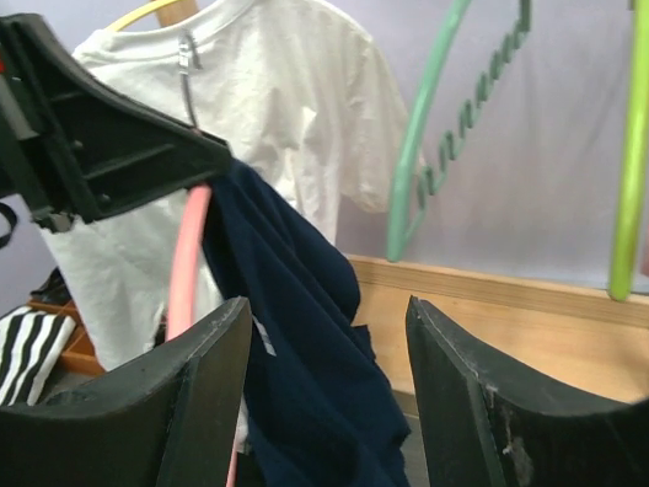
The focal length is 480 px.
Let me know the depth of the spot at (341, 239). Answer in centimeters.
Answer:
86.8 cm
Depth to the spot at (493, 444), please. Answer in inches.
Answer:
2.7 in
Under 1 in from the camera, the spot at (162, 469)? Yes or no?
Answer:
no
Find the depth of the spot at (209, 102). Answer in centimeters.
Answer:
49.0 cm
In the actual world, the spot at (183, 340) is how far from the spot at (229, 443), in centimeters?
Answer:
3.3 cm
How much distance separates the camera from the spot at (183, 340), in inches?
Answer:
4.2 in
